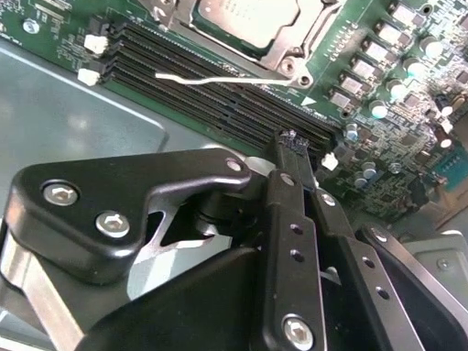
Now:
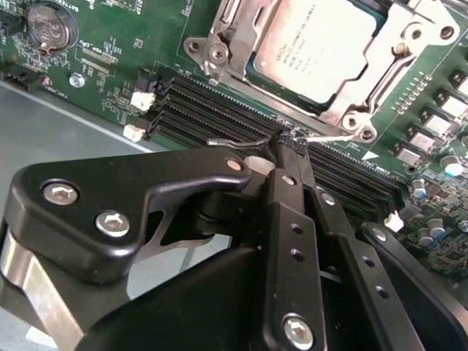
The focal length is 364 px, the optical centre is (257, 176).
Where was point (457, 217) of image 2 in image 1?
[387, 160]
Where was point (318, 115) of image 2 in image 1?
[259, 60]
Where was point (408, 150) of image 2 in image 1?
[339, 94]
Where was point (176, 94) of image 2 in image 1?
[128, 41]
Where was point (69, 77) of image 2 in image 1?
[22, 23]
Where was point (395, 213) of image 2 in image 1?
[331, 153]
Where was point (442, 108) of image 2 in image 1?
[367, 53]
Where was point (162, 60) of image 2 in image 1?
[114, 7]
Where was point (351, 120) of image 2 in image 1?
[288, 65]
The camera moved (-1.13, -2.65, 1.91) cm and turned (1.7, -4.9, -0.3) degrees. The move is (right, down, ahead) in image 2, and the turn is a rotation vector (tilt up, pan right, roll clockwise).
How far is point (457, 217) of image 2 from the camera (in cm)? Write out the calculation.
Match in image 1: (387, 160)
Lens distortion: small
With the camera's turn undone = (387, 160) rotated by (-1.7, 4.9, 0.3) degrees = (423, 171)
Shift in y = 171 − 217 = -46 px
Pixels from centre = 171 − 176 = -5 px
Depth = (focal length × move down − pixels from centre × move ahead) / shift = (364 × (-2.65) − (-5) × 1.91) / (-46) = (-964.6 − (-9.55)) / (-46) = -955.05 / (-46) = 20.8 cm
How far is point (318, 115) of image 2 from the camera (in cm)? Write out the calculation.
Match in image 1: (259, 60)
Lens distortion: small
With the camera's turn undone = (259, 60) rotated by (-1.7, 4.9, 0.3) degrees = (291, 71)
Shift in y = 71 − 115 = -44 px
Pixels from centre = 71 − 176 = -105 px
Depth = (focal length × move down − pixels from centre × move ahead) / shift = (364 × (-2.65) − (-105) × 1.91) / (-44) = (-964.6 − (-200.55)) / (-44) = -764.05 / (-44) = 17.4 cm
